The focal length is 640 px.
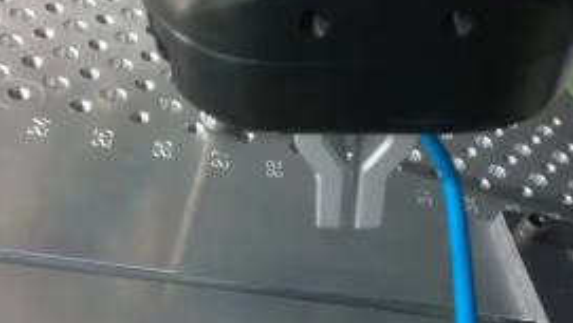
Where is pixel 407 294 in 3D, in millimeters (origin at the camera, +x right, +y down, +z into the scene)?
(39, 43, 205)

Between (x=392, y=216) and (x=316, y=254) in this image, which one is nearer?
(x=316, y=254)

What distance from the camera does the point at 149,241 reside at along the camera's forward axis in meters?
0.19

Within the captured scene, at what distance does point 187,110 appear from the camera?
0.24m

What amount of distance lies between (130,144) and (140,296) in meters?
0.06

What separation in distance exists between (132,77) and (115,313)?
108 millimetres

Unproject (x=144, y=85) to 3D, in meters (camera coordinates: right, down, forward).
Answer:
(-0.054, -0.029, 0.249)

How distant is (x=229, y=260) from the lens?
194mm

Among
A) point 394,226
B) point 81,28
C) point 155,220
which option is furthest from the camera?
point 81,28

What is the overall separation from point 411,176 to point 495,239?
4.0 centimetres

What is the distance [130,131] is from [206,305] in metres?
0.07

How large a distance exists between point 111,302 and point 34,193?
0.04 m

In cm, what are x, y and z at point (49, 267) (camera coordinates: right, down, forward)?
(-6.4, 2.9, 17.4)

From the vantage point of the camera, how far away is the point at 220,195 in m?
0.21

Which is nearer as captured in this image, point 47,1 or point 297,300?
point 297,300

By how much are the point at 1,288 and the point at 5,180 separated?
0.130 feet

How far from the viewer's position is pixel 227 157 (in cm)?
23.0

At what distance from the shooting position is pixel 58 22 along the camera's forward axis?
0.856 ft

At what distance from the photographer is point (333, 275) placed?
202 mm

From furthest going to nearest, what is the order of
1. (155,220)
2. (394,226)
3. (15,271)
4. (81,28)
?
(81,28) → (394,226) → (155,220) → (15,271)

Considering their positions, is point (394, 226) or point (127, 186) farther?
point (394, 226)

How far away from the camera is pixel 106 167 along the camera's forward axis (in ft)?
0.68

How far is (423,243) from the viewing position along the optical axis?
0.738ft
